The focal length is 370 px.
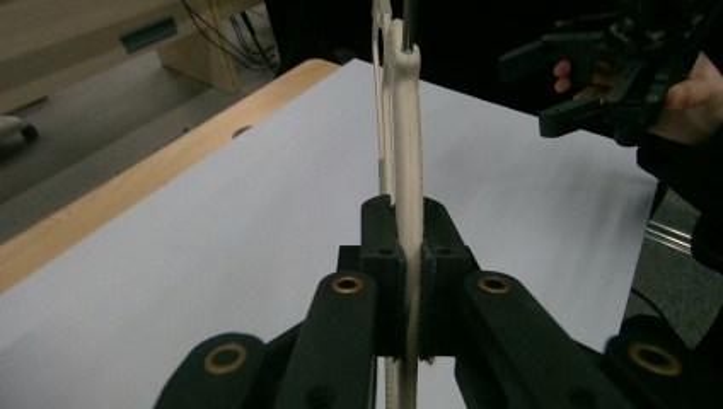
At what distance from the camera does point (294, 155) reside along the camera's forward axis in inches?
19.37

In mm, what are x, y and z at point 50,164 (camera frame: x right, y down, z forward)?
(-1212, -156, 1426)

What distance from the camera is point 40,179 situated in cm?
136.8

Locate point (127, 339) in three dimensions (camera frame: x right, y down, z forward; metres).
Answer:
(-0.209, 0.121, 0.326)

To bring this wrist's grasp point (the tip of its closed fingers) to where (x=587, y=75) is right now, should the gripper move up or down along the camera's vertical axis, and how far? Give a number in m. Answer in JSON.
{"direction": "up", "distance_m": 0.119}

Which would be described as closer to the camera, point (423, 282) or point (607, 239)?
point (423, 282)

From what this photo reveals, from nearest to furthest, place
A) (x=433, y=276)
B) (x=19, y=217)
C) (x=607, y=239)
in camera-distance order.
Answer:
(x=433, y=276) < (x=607, y=239) < (x=19, y=217)

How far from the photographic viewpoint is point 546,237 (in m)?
0.390

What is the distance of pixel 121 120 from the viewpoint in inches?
63.52

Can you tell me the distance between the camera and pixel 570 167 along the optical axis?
0.461 meters

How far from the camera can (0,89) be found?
3.543ft

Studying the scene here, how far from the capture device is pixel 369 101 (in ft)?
1.887

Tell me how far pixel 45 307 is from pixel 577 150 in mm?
622

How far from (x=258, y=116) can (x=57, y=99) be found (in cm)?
176.1

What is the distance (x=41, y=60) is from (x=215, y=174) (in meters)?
1.103

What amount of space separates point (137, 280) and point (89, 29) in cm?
122.6

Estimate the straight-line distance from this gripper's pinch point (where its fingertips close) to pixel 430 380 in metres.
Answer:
0.232

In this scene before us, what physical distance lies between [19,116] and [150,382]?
2007 mm

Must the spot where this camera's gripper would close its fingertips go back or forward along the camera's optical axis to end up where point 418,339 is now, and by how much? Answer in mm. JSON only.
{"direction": "back", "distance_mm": 28}

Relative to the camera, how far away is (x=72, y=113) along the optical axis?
166.4 centimetres

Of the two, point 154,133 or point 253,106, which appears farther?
point 154,133

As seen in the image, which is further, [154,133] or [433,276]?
[154,133]

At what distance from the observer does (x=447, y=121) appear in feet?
1.750

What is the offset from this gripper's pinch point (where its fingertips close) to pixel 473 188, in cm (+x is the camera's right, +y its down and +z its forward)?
(12.3, -2.7, 32.9)

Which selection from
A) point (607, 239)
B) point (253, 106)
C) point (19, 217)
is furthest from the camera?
point (19, 217)

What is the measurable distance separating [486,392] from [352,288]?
0.031 meters

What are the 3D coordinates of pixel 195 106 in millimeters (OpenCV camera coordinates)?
(-754, -443, 1666)
